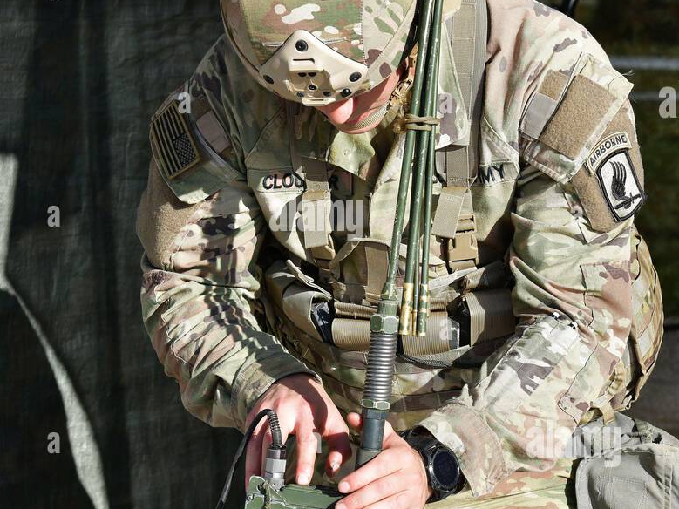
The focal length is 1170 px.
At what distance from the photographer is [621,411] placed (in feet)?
6.93

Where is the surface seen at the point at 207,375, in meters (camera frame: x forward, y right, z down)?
(1.87, -0.21, 0.19)

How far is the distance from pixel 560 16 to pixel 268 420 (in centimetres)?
77

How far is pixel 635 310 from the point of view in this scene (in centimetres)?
192

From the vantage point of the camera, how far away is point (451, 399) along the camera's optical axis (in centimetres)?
177

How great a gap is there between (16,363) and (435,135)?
1189 millimetres

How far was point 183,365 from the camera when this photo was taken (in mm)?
1923

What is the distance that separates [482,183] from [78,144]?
1.05 meters

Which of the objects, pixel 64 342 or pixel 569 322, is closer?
pixel 569 322

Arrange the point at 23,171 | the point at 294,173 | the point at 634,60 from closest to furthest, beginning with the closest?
1. the point at 294,173
2. the point at 23,171
3. the point at 634,60

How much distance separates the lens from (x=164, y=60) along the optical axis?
2.63 meters

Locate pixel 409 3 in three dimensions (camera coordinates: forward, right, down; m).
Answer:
(1.64, 0.10, -0.35)

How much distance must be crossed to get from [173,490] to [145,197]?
1.04 m

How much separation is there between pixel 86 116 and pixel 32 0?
28cm

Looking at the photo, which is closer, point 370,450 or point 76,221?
point 370,450

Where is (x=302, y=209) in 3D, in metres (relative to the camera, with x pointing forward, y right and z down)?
(1.91, -0.06, -0.07)

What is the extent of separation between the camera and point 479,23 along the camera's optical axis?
1809mm

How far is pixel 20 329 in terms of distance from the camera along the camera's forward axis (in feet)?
8.01

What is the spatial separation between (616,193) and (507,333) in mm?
294

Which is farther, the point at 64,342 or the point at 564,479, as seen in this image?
the point at 64,342

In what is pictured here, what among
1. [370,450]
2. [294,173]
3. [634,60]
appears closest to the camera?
[370,450]

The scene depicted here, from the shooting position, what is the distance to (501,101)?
5.90 feet

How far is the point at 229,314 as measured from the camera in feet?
6.34
